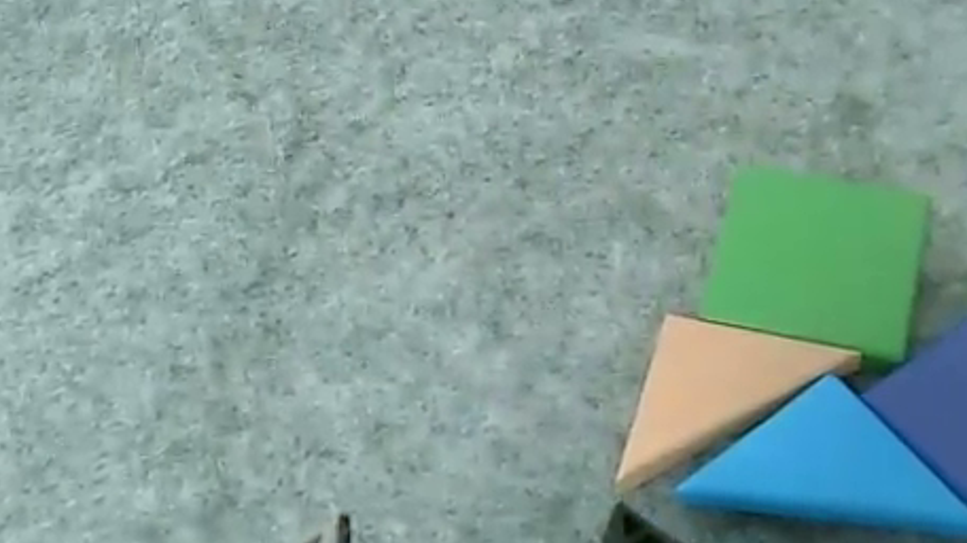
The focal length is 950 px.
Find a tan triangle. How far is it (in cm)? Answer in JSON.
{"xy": [719, 389], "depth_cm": 16.1}
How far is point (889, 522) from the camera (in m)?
0.147
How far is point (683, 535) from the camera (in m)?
0.161
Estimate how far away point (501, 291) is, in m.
0.188
